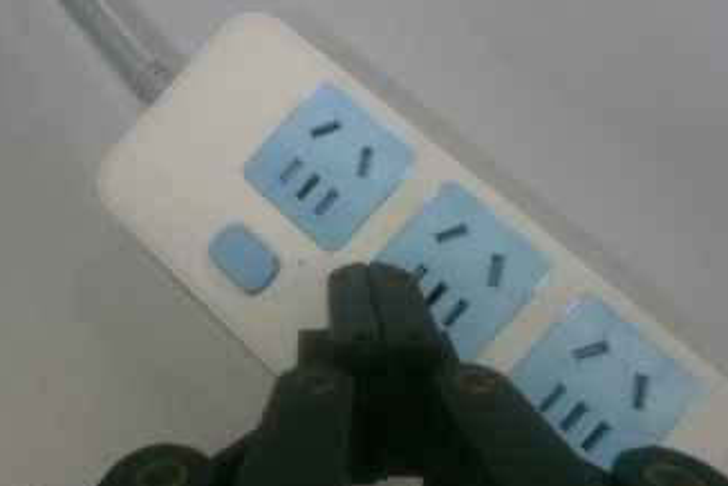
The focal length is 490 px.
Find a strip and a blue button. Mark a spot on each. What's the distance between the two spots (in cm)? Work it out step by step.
Strip: at (187, 124), depth: about 13.3 cm
Blue button: at (245, 260), depth: about 12.6 cm
Difference in the image plane: about 4.1 cm
Depth difference = 13.3 - 12.6 = 0.7 cm
Distance = sqrt(difference in the image plane^2 + depth difference^2) = sqrt(4.1^2 + 0.7^2) = 4.2 cm
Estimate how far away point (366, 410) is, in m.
0.077
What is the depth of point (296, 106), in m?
0.129
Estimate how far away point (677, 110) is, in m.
0.145
